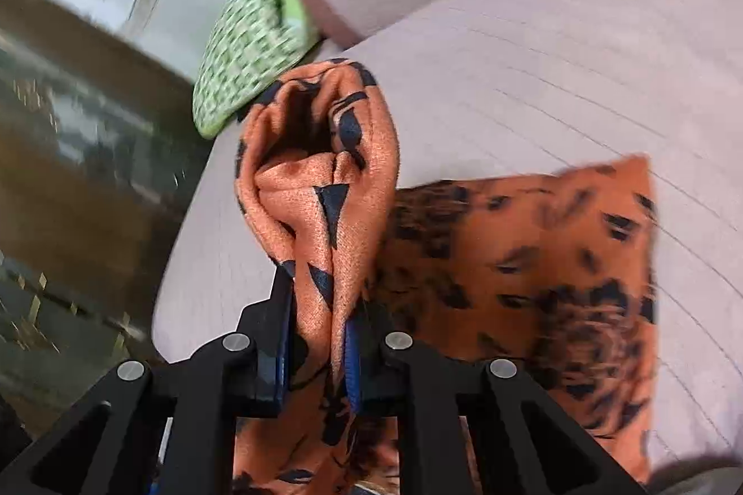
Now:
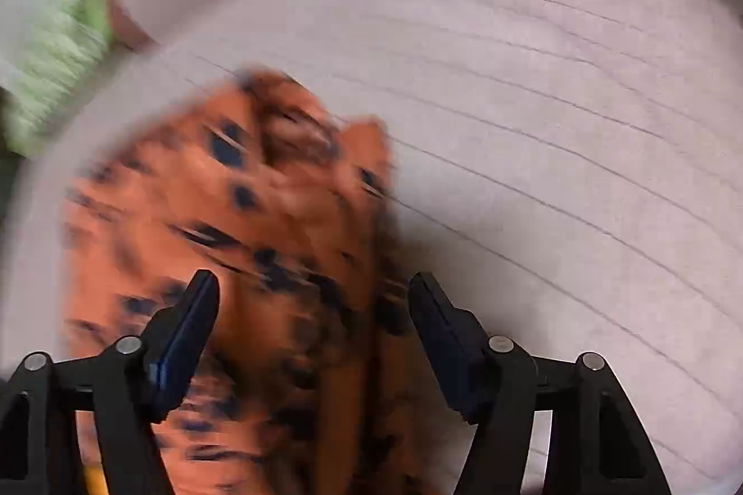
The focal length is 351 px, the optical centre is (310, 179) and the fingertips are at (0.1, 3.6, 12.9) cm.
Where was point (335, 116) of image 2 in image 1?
[604, 146]
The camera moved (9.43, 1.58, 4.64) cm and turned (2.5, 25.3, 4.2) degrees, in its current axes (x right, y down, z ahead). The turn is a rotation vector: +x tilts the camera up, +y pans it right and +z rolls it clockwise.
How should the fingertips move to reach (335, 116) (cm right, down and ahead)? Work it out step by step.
Same point in image 1: (604, 146)
Lens distortion: too large to triangulate
Depth ≈ 24.4 cm
Right of the camera = (x − centre x) × depth ÷ focal length = (335 − 310) × 24.4 ÷ 351 = 1.7 cm
Down from the camera = (y − centre y) × depth ÷ focal length = (116 − 179) × 24.4 ÷ 351 = -4.4 cm
Offset = (right, down, depth) − fingertips = (1.7, -4.4, 24.4) − (0.1, 3.6, 12.9) = (1.6, -8.0, 11.5) cm
Is that point where the fingertips would close? no
